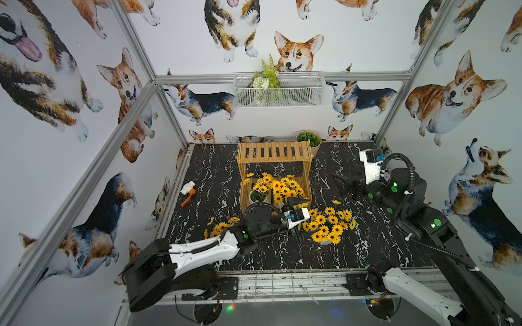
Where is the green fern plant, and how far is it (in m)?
(267, 78), 0.833 m
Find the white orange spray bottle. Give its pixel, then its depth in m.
(189, 188), 1.006 m
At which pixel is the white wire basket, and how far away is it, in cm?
(307, 91), 87.0 cm
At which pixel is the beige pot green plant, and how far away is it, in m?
(314, 139), 1.110 m
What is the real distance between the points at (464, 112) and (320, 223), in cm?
65.0
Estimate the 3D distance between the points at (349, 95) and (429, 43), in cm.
35.9
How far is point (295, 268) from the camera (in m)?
0.799
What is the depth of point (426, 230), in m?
0.428
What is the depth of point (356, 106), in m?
1.107
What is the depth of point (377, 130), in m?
1.228
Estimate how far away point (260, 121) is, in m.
1.187
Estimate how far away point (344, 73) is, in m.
0.958
